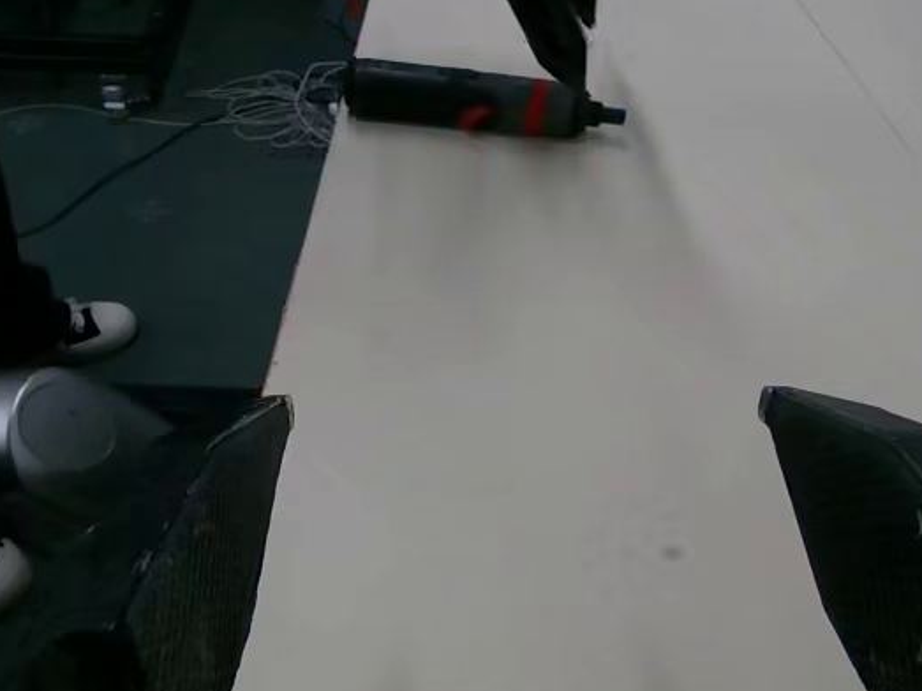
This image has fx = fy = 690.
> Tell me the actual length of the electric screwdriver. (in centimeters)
It comes to about 17.7 cm.
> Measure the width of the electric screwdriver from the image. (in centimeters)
Maybe 3.5 cm.
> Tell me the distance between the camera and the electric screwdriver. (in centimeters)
I'd say 43.1 cm.
